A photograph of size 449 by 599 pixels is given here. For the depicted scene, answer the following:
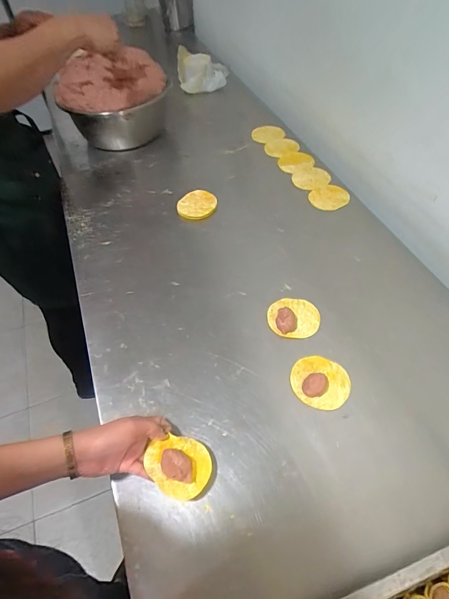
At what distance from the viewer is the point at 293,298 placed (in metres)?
0.62

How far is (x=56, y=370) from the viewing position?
1652 mm

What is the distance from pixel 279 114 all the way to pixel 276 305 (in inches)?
22.56

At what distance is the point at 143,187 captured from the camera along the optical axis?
2.776 feet

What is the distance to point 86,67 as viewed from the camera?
30.05 inches

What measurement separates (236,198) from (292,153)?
202mm

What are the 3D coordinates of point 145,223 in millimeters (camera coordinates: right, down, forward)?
(-166, -160, 762)

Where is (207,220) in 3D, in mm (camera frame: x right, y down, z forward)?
(-35, -164, 746)

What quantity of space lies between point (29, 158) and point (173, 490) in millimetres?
750

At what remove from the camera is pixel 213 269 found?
0.66 m

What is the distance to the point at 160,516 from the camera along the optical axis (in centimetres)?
44.0

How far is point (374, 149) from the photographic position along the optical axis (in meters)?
0.71

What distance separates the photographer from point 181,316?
616 millimetres

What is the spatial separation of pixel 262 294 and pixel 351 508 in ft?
1.10

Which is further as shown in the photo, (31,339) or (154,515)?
(31,339)

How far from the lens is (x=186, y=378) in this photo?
1.810ft

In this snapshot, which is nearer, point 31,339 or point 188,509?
point 188,509

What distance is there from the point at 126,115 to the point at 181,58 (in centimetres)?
28.3

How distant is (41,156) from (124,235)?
0.968ft

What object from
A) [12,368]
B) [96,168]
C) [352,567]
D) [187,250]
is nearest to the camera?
[352,567]

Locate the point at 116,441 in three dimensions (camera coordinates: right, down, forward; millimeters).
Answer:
(-124, 163, 414)

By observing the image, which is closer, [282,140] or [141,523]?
[141,523]

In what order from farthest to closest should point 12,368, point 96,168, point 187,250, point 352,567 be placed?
point 12,368
point 96,168
point 187,250
point 352,567
